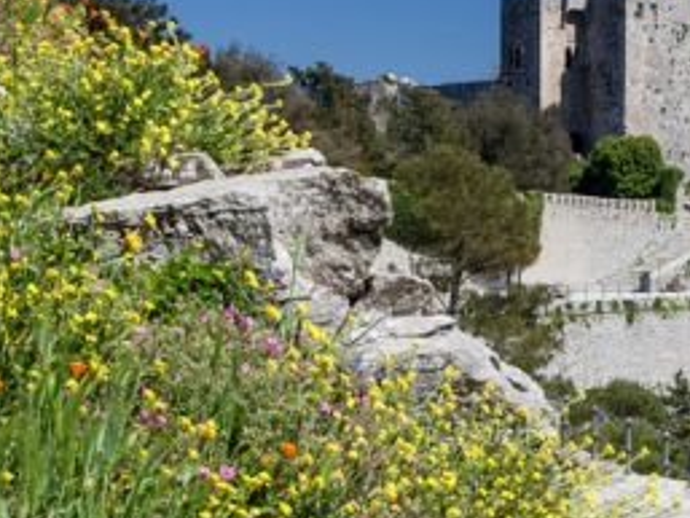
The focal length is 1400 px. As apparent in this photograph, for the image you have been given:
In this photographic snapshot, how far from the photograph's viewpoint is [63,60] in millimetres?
10279

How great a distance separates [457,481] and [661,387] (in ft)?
114

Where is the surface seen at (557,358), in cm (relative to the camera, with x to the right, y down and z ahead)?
(588, 275, 3865)

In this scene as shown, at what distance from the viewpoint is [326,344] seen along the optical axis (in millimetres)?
6995

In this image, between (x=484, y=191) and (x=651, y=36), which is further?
(x=651, y=36)

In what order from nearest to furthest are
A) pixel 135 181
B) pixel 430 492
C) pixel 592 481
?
1. pixel 430 492
2. pixel 592 481
3. pixel 135 181

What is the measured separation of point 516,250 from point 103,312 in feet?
99.4

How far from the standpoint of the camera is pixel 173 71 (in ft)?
33.1

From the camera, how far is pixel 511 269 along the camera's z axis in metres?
38.1

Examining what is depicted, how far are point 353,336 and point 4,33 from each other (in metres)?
4.43

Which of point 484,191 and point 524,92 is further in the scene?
point 524,92

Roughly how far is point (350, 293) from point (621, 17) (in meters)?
56.6

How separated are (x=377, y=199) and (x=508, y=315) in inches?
948

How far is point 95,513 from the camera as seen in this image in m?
4.89

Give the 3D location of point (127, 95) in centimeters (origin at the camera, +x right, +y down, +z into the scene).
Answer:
(-139, -106, 958)

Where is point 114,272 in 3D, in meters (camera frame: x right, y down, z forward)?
(-1.16, 0.08, 7.45)

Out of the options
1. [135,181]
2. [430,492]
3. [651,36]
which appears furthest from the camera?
[651,36]

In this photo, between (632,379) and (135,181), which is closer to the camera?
(135,181)

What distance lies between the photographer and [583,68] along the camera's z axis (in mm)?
65367

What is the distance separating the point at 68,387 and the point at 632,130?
5943 cm

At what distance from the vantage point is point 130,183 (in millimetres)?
9222

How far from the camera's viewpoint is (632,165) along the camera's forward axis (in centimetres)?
6010

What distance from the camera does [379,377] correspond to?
7.71 m
